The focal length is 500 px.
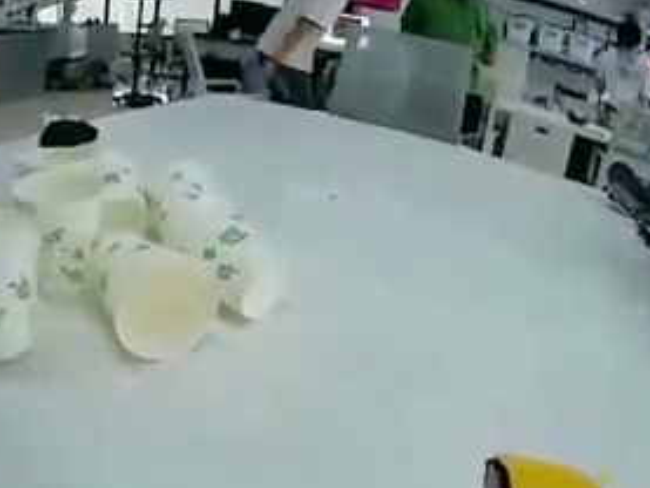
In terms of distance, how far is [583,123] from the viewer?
289.0cm

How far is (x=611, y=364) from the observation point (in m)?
0.392

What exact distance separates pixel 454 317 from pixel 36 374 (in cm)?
33.4

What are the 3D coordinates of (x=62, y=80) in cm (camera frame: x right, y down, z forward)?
(-270.3, -172.9, 444.7)

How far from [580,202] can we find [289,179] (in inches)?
24.58

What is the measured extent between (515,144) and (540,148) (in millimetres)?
162

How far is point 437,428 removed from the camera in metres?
0.296

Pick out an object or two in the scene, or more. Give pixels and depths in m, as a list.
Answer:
- white table (414, 395): 0.322 m

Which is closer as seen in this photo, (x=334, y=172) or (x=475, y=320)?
(x=475, y=320)

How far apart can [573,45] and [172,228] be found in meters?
5.333

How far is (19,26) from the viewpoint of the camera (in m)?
4.059

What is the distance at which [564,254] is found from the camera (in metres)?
0.624

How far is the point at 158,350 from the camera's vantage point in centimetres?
30.0

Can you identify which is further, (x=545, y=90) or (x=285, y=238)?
(x=545, y=90)

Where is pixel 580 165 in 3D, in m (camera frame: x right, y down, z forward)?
(1.606, -0.455, 2.748)

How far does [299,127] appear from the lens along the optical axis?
1.047 meters

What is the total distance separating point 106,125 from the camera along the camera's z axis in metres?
0.825
